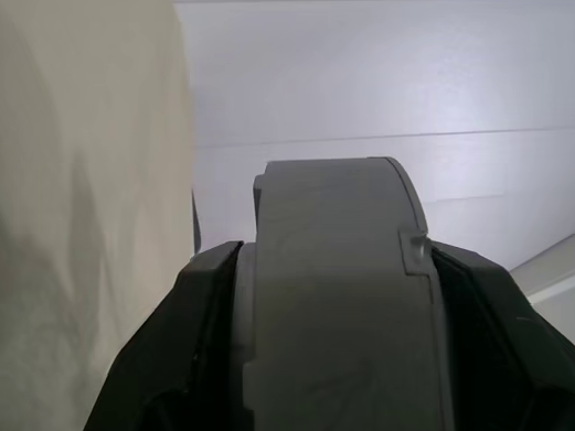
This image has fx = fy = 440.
the spot at pixel <212, 276> camera range: 8.1cm.
the spot at pixel <185, 316> z-depth: 7.1cm.
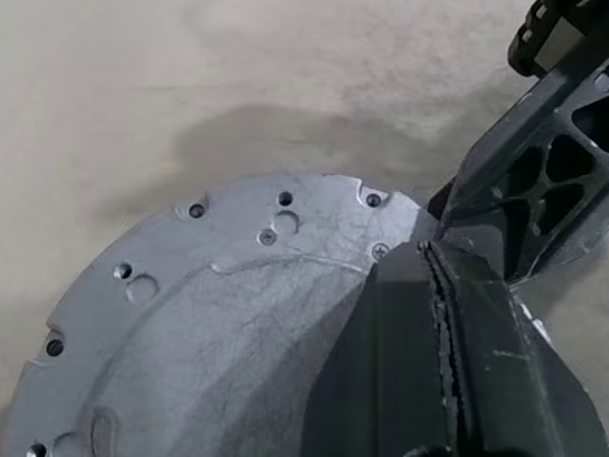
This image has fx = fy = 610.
the spot at pixel <440, 39> camera range: 24.8cm.
the spot at pixel <273, 163> z-depth: 19.5cm.
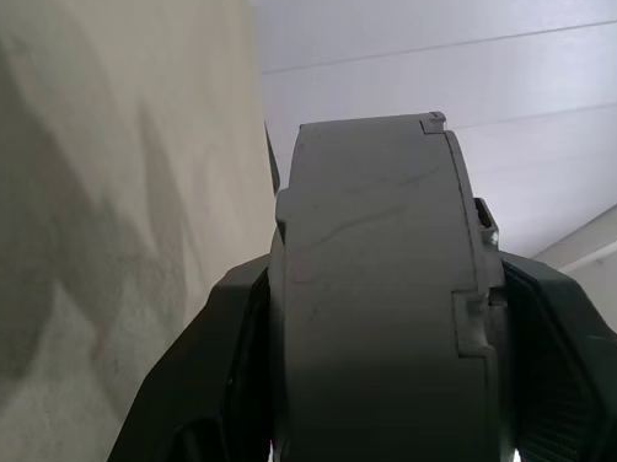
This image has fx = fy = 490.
the spot at pixel <64, 406> camera range: 12.1cm.
the spot at pixel <575, 359> z-depth: 6.0cm.
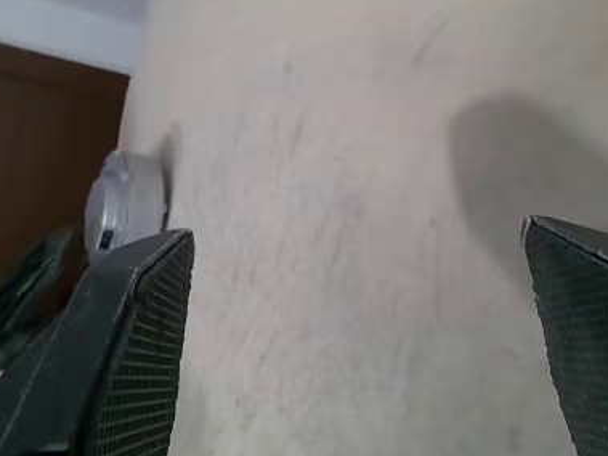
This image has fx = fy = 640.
the spot at pixel <565, 212> camera range: 11.6cm.
the spot at pixel <241, 357> z-depth: 25.2cm.
